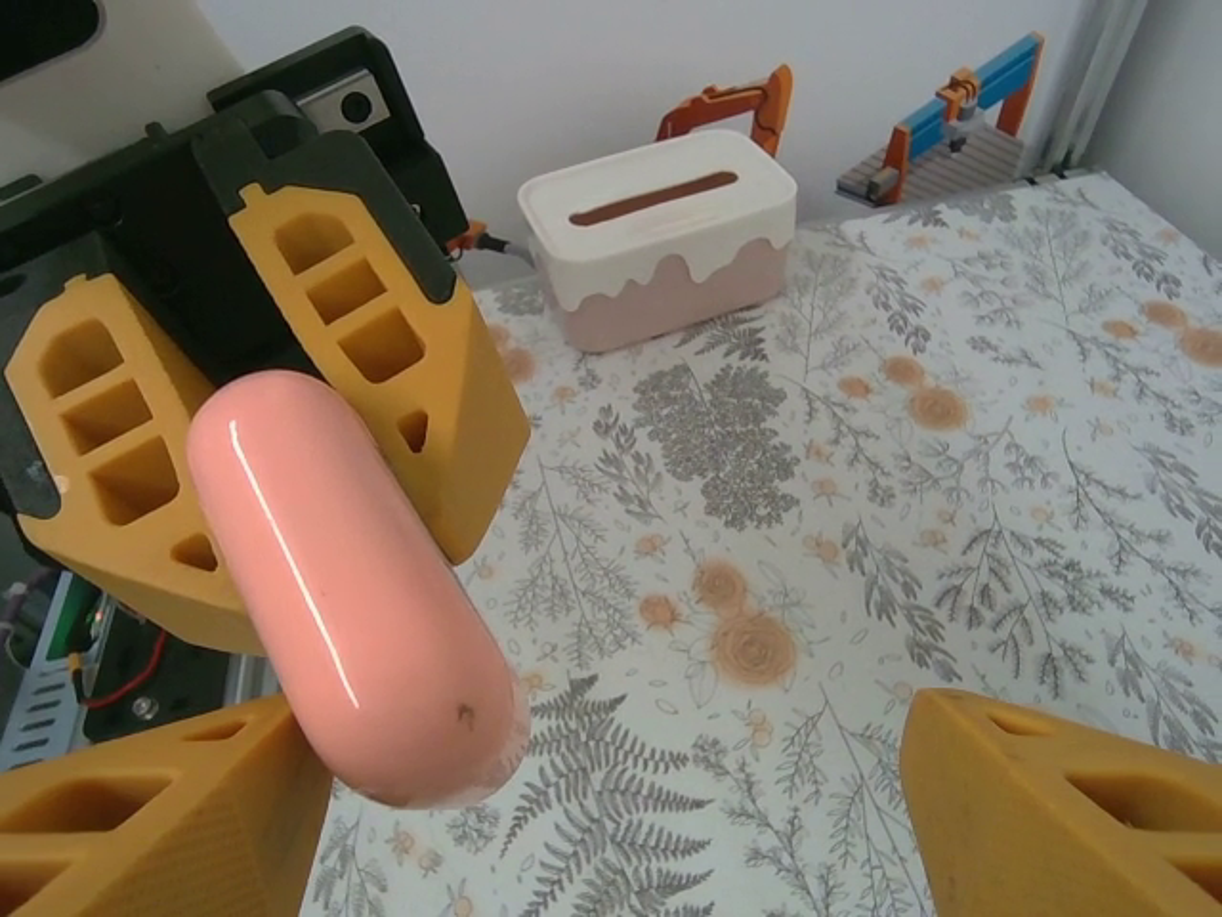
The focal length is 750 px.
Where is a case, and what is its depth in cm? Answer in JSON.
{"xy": [356, 593], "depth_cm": 8.0}
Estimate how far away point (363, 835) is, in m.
0.361
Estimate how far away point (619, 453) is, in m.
0.507
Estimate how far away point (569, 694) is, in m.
0.400
